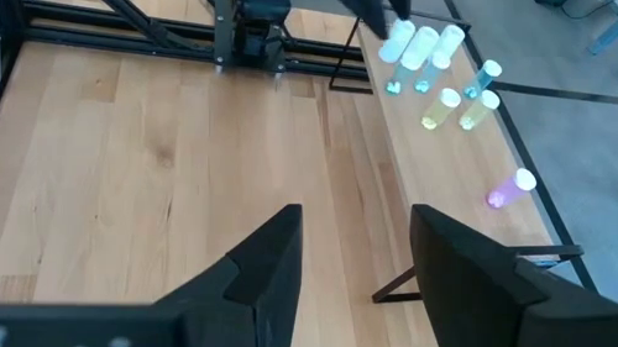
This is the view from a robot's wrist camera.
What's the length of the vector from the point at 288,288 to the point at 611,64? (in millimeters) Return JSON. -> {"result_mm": 3963}
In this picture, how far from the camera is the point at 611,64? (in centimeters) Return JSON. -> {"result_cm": 309.3}
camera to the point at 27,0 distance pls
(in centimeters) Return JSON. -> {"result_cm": 62.0}
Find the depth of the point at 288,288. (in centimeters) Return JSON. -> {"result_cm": 9.0}
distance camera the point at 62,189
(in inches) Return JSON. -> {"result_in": 20.3}
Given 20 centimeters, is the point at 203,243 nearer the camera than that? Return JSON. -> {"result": false}
